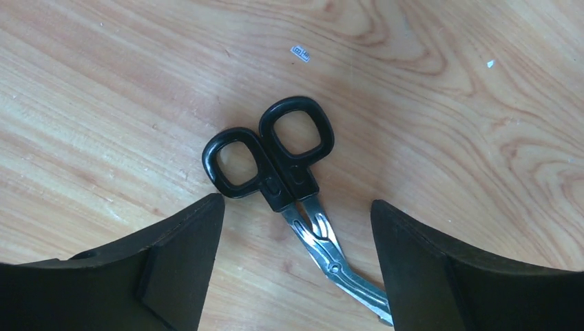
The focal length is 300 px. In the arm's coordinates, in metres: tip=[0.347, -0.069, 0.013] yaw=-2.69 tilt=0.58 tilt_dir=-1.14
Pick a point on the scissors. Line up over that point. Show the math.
Scissors: pixel (284, 182)
Where the gripper would land: (295, 205)
Error right in the picture ~ -0.005 m
Error up in the picture ~ 0.012 m
Picture right, in the arm's axes = (cos(yaw), sin(yaw)) = (cos(-2.69), sin(-2.69)) = (-0.900, -0.436)
Picture up, in the arm's axes = (-sin(yaw), cos(yaw)) = (0.436, -0.900)
Move = error right * picture right + error up * picture up = -0.005 * (-0.900, -0.436) + 0.012 * (0.436, -0.900) = (0.010, -0.009) m
Goal = tip + move = (0.347, -0.069) + (0.010, -0.009) = (0.357, -0.078) m
Distance to move = sqrt(0.010**2 + (-0.009)**2) = 0.013 m
Lined up already (within 0.02 m)? 0.013 < 0.02, so yes
